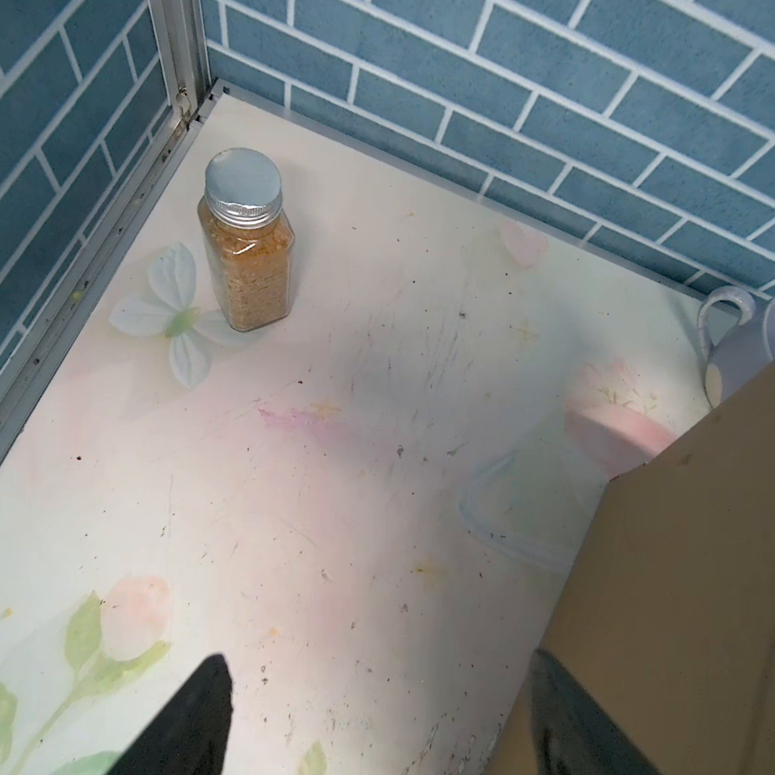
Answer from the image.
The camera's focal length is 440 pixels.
Since the spice jar won't move, the pale mug must go to the left in the image to meet it.
The side of the image the pale mug must move toward to reach the lid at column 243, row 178 is the left.
For the pale mug versus the lid in the camera frame, the vertical direction is down.
